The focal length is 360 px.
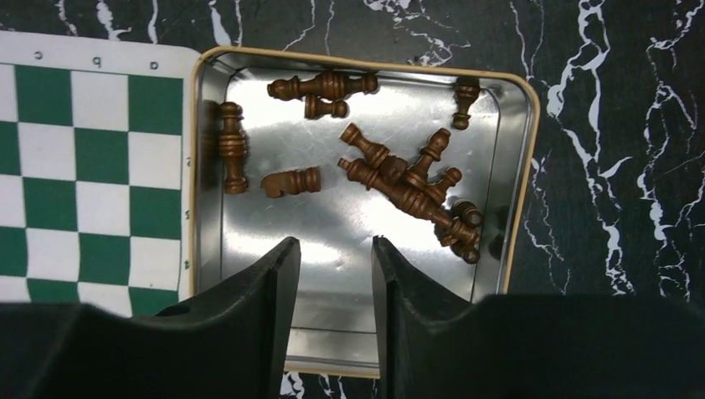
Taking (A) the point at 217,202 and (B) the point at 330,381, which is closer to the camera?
(A) the point at 217,202

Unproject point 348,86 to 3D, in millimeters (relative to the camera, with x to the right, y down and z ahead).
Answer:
(-2, -69, 223)

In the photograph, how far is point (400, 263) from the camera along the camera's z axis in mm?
110

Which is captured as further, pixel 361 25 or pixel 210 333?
pixel 361 25

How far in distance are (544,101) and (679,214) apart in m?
0.130

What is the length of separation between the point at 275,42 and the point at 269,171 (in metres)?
0.084

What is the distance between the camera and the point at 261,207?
24.9cm

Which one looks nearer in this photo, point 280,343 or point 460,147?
point 280,343

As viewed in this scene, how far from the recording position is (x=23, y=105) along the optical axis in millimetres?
240

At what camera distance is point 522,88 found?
188 mm

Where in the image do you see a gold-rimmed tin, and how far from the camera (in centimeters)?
(514,165), 21.4 centimeters

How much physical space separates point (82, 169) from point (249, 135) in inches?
4.73

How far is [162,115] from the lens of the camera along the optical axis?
241mm

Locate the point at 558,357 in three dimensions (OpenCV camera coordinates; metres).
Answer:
(0.018, 0.014, 0.031)

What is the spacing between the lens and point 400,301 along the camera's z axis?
3.20 inches

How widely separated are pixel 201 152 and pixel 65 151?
11.9cm

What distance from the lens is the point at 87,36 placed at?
0.233 m

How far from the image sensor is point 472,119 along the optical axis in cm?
23.9
